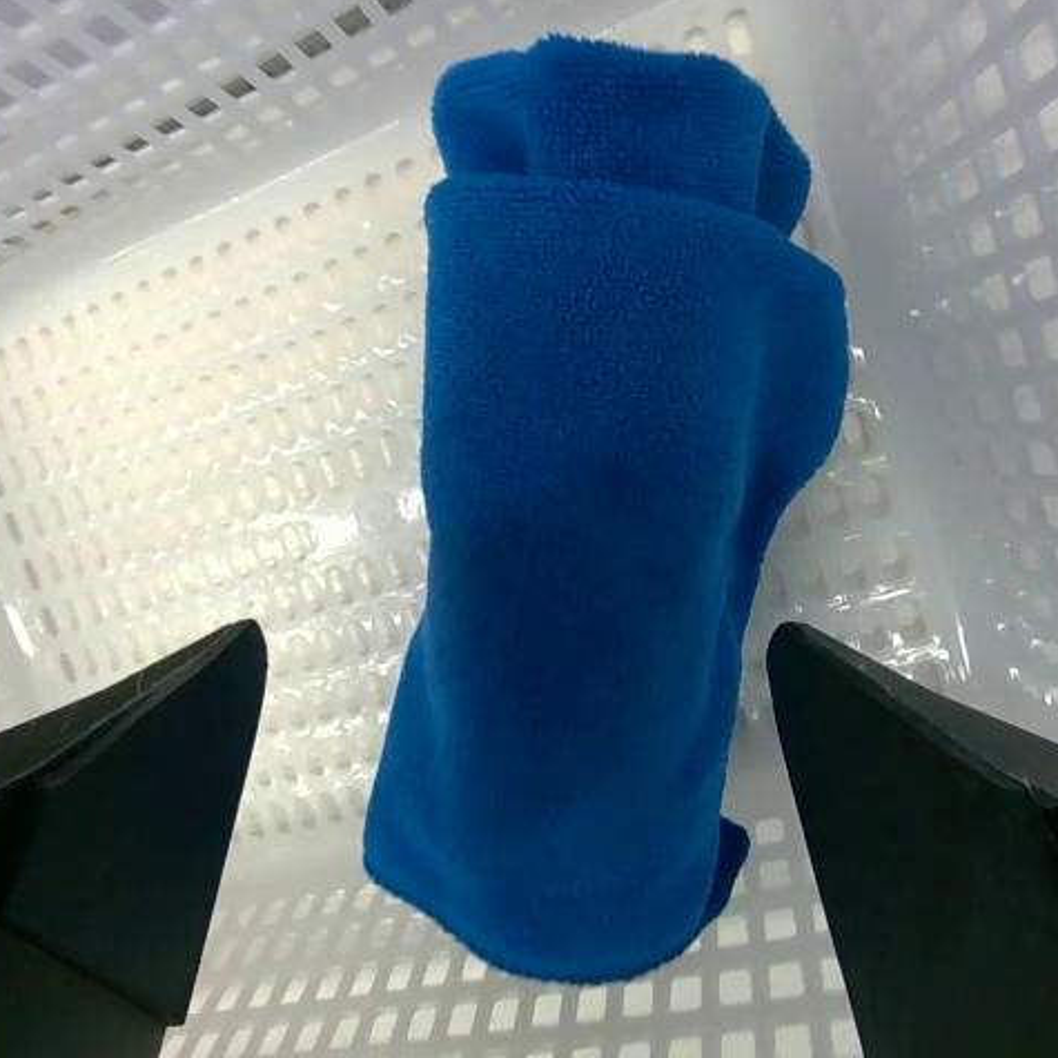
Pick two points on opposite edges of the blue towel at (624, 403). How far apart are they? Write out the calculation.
True size ≈ 16.5 cm
Endpoints: (571, 980), (658, 51)
Size in the image = √((658 − 571)² + (980 − 51)²) = 933 px
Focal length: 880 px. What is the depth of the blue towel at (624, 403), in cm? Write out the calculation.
Depth = focal length × true size ÷ size in the image = 880 × 16.5 ÷ 933 = 15.6 cm
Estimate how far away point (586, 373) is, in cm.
14.4
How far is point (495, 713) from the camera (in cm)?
15.9
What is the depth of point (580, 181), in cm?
14.0
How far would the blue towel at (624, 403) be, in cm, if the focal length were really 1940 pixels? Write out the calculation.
Depth = focal length × true size ÷ size in the image = 1940 × 16.5 ÷ 933 = 34.3 cm
